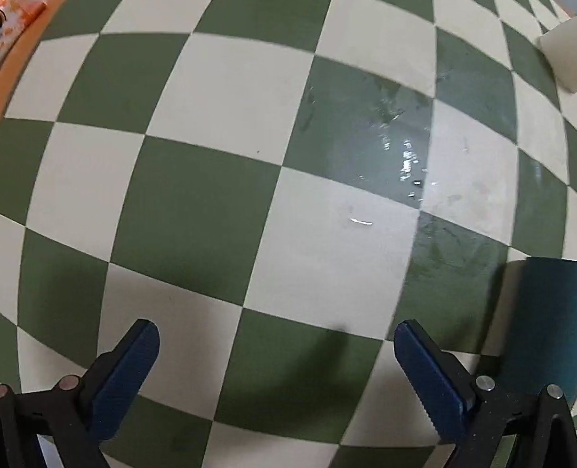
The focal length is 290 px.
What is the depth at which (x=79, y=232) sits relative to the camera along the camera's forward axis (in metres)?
0.14

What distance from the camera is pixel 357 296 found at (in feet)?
0.48

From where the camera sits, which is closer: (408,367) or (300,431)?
(408,367)

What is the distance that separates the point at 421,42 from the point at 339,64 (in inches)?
2.84

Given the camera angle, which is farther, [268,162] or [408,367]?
[268,162]

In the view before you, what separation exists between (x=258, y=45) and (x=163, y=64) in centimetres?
6.0

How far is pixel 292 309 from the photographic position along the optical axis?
0.14 meters

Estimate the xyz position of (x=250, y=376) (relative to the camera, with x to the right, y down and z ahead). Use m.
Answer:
(-0.020, 0.077, 0.142)

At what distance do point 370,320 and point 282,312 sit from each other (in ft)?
0.16

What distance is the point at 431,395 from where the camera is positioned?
0.248 feet

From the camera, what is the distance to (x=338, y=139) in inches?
5.86

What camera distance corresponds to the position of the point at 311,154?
0.15m

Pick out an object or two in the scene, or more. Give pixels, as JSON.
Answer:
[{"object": "dark teal cup", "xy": [553, 327]}]

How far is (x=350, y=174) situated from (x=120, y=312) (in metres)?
0.15

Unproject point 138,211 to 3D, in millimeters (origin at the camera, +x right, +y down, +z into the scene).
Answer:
(-81, -12, 141)

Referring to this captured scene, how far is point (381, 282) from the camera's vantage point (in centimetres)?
14.8

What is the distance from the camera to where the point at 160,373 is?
139 mm

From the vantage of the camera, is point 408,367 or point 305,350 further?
point 305,350
